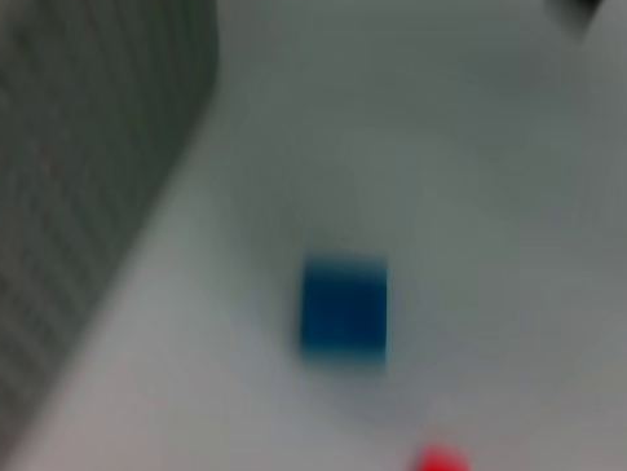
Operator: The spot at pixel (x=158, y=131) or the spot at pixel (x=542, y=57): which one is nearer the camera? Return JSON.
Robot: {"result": "spot at pixel (x=158, y=131)"}
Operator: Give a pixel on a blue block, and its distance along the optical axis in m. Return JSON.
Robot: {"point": [343, 308], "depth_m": 0.304}
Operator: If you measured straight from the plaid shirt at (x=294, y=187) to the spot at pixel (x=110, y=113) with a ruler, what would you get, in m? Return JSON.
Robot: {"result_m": null}
